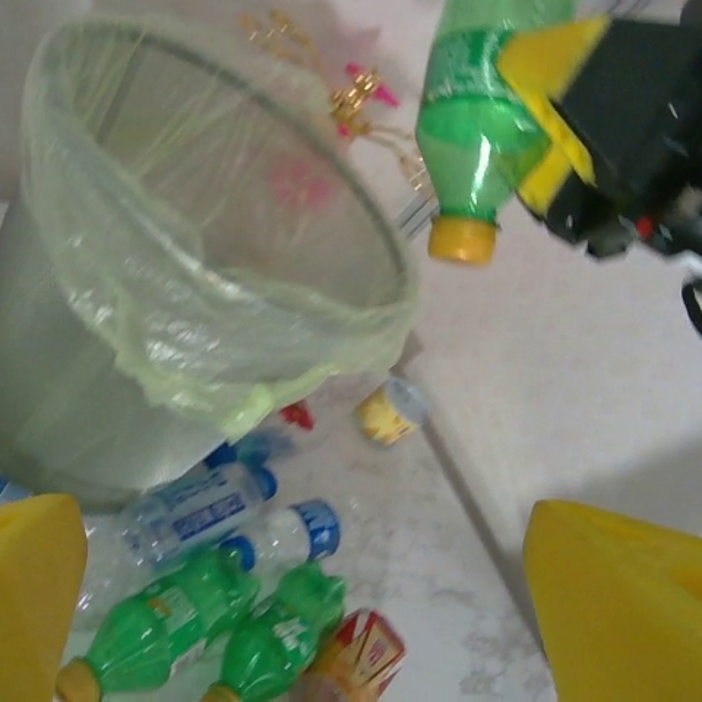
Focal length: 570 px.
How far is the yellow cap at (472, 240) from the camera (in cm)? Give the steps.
Physical span ≈ 2.9 cm
Edges: (432, 234), (495, 245)
Span in the image = sqrt((495 - 432)^2 + (245 - 234)^2) = 64 px
Depth = focal length * physical span / span in the image = 570 * 2.9 / 64 = 25.8 cm
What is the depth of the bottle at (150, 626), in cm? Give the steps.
Physical span ≈ 5.7 cm
Edges: (130, 599), (181, 668)
Span in the image = sqrt((181 - 130)^2 + (668 - 599)^2) = 86 px
Depth = focal length * physical span / span in the image = 570 * 5.7 / 86 = 37.8 cm
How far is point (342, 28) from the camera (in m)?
0.625
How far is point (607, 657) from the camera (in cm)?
7.1
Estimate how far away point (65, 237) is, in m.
0.266
